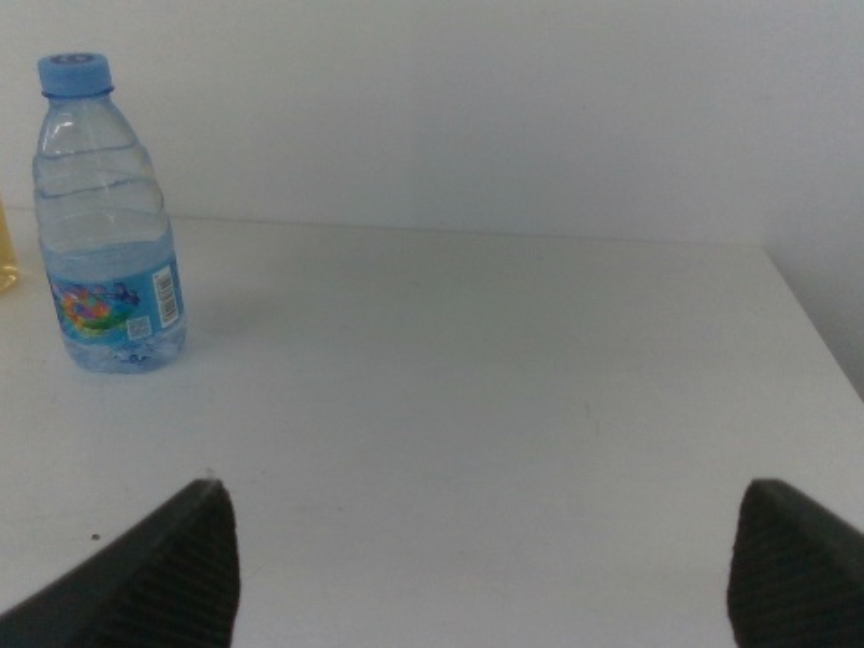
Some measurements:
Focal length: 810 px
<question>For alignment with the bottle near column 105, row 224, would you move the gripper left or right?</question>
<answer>left</answer>
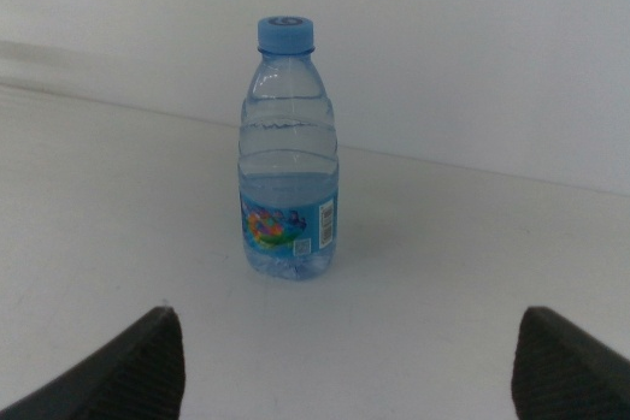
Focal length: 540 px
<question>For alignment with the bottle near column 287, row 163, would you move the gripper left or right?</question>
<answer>left</answer>
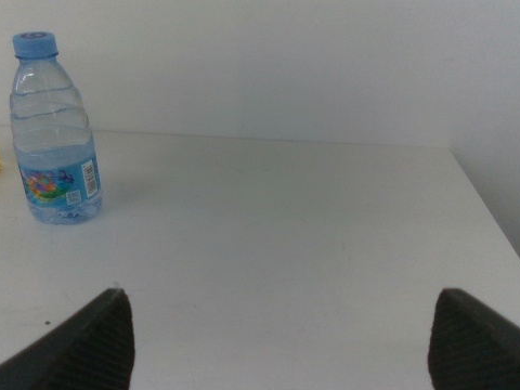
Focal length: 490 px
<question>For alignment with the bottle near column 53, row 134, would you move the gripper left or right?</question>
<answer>left</answer>
